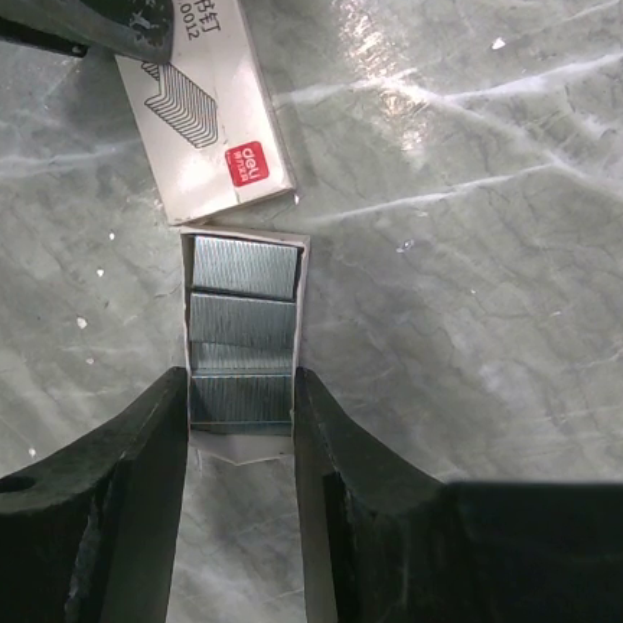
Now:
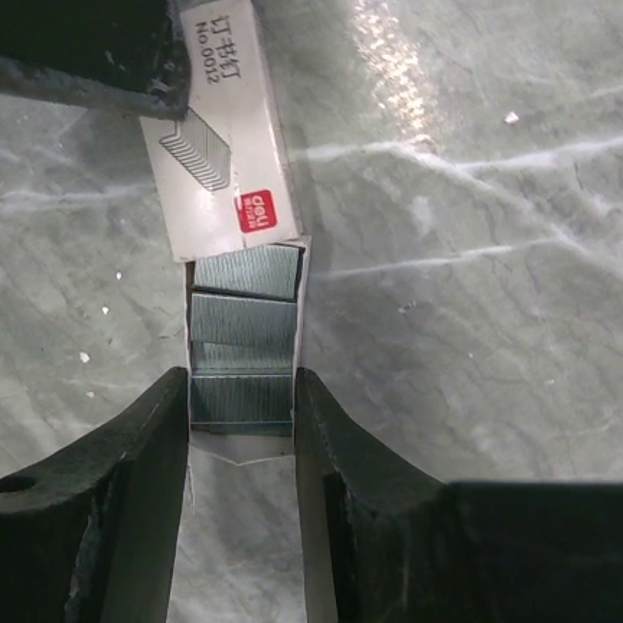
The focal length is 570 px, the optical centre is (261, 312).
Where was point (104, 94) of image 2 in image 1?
[82, 12]
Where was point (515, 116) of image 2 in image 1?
[502, 42]
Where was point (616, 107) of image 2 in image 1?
[603, 25]
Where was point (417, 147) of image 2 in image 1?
[405, 81]
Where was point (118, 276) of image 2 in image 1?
[112, 236]
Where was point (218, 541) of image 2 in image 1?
[228, 505]
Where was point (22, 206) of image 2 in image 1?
[11, 173]
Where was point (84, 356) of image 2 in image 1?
[81, 322]
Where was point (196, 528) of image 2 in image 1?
[205, 493]
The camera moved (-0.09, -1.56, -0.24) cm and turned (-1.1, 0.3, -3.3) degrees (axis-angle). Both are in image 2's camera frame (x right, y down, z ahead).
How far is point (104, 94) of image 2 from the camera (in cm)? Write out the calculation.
Match in image 1: (82, 12)
Lens distortion: small
Without the rotation = (82, 12) rotated by (1.1, -0.3, 3.3) degrees = (95, -13)
Parallax in y = -13 - 94 = -107 px
Pixels from centre = -13 - 312 = -325 px
Depth = (focal length · move down - pixels from centre · move ahead) / parallax = (570 · (-1.56) - (-325) · (-0.24)) / (-107) = (-889.2 - 78) / (-107) = -967.2 / (-107) = 9.0 cm
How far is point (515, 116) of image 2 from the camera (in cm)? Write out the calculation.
Match in image 1: (502, 42)
Lens distortion: small
Without the rotation = (502, 42) rotated by (1.1, -0.3, 3.3) degrees = (516, 44)
Parallax in y = 44 - 116 = -72 px
Pixels from centre = 44 - 312 = -268 px
Depth = (focal length · move down - pixels from centre · move ahead) / parallax = (570 · (-1.56) - (-268) · (-0.24)) / (-72) = (-889.2 - 64.32) / (-72) = -953.52 / (-72) = 13.2 cm
